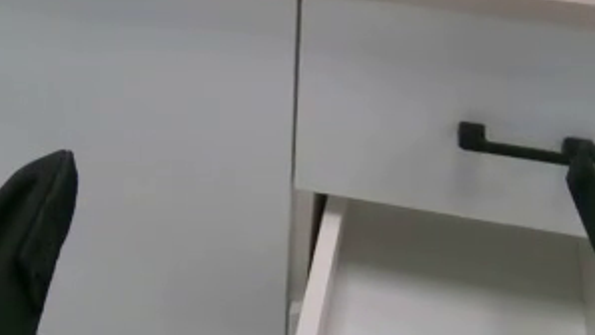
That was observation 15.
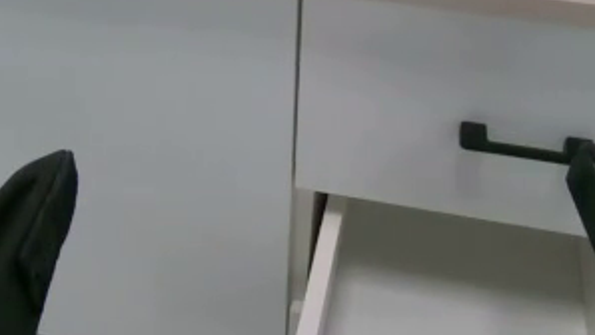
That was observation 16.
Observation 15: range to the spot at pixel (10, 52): 22.7 in
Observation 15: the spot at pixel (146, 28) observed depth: 20.8 in
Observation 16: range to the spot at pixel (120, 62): 21.9 in
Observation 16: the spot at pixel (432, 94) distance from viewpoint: 20.4 in
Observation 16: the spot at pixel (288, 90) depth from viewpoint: 21.3 in
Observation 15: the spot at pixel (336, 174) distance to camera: 23.6 in
